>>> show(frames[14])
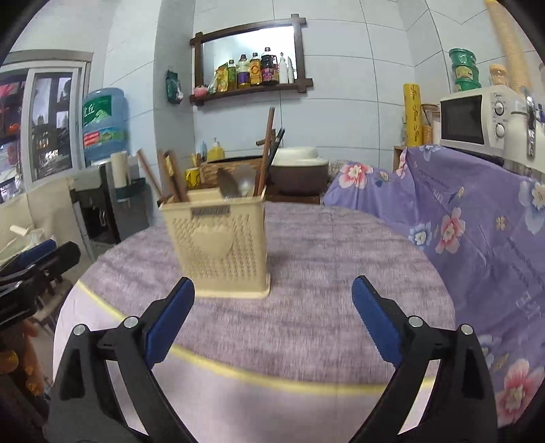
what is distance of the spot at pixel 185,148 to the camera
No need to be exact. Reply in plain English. The camera sees the spot at pixel 185,148 at a depth of 1170mm.
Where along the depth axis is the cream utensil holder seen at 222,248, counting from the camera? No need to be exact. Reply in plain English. Measured from the camera, the cream utensil holder seen at 222,248 is 269mm away.
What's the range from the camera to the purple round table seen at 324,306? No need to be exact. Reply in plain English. The range from the camera to the purple round table seen at 324,306 is 271mm.
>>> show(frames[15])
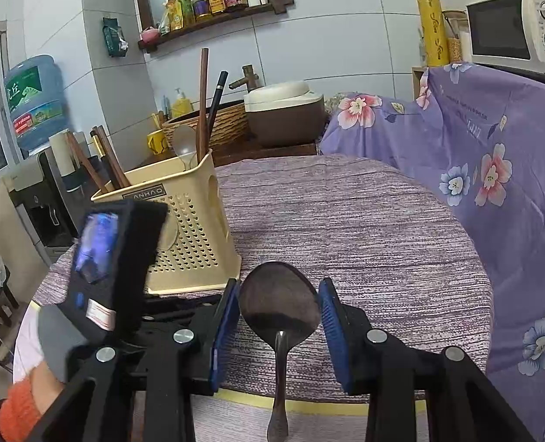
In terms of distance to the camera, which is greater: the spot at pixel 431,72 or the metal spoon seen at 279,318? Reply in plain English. Between the spot at pixel 431,72 and the metal spoon seen at 279,318, the more distant from the lens is the spot at pixel 431,72.
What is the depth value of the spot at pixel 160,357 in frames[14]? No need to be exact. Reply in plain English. The camera is separated from the spot at pixel 160,357 in frames[14] by 61mm.
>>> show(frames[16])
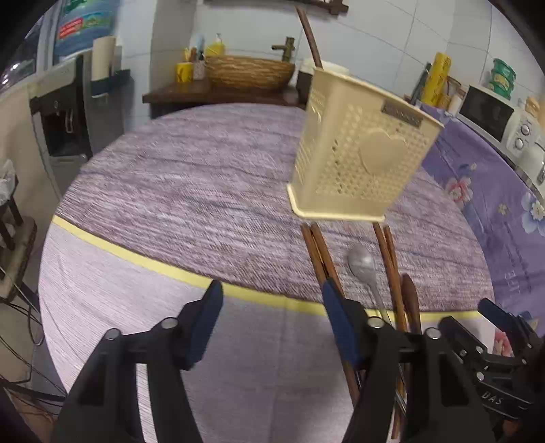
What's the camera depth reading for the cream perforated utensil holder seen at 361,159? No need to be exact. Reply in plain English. The distance between the lens and the cream perforated utensil holder seen at 361,159 is 180mm.
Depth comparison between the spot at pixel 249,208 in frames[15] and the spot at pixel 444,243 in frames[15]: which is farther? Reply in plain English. Depth comparison of the spot at pixel 249,208 in frames[15] and the spot at pixel 444,243 in frames[15]: the farther is the spot at pixel 249,208 in frames[15].
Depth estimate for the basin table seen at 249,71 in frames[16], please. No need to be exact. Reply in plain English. The basin table seen at 249,71 in frames[16] has a depth from the camera of 576mm.
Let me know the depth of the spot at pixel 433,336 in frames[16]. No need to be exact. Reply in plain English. The depth of the spot at pixel 433,336 in frames[16] is 55mm.
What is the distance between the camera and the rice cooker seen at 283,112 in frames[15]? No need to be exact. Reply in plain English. Relative to the camera, the rice cooker seen at 283,112 in frames[15] sits at a depth of 705mm.
